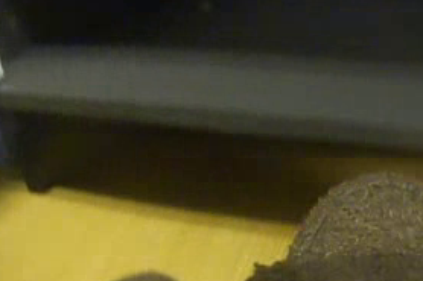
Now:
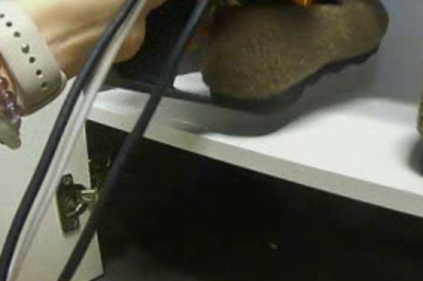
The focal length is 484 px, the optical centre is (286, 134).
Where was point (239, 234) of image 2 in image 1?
[163, 15]
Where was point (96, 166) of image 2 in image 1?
out of view
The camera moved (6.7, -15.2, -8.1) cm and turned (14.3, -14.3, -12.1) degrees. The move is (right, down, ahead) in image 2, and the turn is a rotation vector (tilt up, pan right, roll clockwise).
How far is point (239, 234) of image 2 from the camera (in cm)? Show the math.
In image 1: (163, 15)
Lens distortion: too large to triangulate
Estimated depth ≈ 53.6 cm
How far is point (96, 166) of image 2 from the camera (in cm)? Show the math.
In image 1: out of view, so can't triangulate
Estimated depth ≈ 41.6 cm
